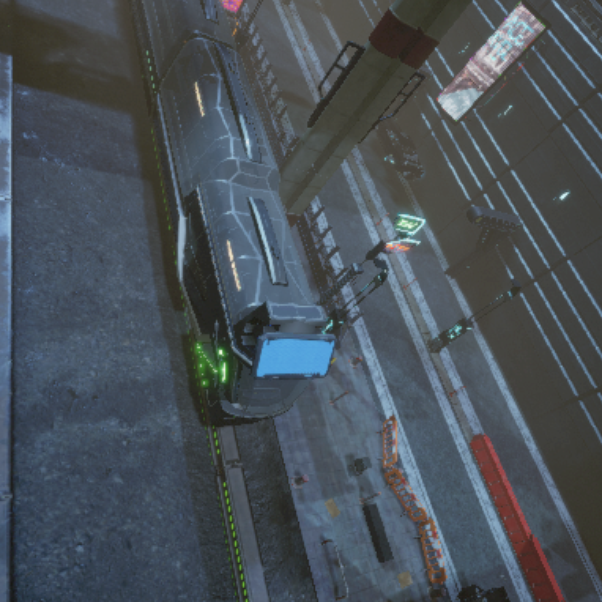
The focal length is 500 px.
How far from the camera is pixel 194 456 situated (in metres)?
16.7

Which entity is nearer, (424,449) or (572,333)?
(424,449)

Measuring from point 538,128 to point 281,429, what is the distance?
805 inches

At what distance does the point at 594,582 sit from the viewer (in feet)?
72.0

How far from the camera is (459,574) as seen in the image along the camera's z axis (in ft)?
60.3

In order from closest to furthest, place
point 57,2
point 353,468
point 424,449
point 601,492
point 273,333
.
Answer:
point 273,333
point 353,468
point 424,449
point 601,492
point 57,2

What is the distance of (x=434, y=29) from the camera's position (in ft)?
53.9

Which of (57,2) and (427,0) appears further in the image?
(57,2)

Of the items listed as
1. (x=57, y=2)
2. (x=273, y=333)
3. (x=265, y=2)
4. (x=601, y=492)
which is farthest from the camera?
(x=265, y=2)

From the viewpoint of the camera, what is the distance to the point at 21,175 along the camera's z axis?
19.0 m

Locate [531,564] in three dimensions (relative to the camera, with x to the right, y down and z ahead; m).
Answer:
(9.07, 10.38, 19.85)

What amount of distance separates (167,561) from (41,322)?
8471 millimetres

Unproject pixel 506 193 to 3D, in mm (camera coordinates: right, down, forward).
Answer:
(11114, -5830, 27411)

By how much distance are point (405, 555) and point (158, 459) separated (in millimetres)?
9199

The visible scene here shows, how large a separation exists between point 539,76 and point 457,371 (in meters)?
15.7

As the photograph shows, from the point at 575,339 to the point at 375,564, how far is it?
14309 mm

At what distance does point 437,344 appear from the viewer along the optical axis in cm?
2432

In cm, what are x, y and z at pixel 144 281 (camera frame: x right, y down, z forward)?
(-604, -75, 1937)

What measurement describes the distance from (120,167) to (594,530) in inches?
1044

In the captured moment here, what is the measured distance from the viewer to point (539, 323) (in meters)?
25.4

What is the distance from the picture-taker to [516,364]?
26.3 m

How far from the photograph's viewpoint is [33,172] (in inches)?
764

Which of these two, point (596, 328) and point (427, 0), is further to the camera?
point (596, 328)
